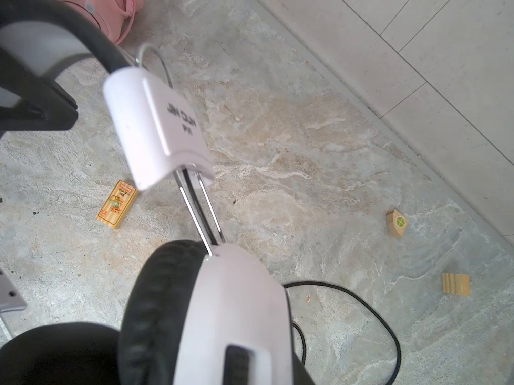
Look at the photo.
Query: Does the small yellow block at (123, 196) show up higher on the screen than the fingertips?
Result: yes
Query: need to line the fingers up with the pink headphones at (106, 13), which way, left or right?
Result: left
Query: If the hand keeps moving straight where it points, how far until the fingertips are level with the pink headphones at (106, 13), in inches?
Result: about 12.9 inches
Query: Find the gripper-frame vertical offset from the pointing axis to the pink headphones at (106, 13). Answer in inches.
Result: 7.1 inches up
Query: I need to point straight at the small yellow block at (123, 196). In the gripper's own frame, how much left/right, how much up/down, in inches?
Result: 5.5 inches left, 1.1 inches down
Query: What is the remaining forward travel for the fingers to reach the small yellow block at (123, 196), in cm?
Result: about 24.3 centimeters
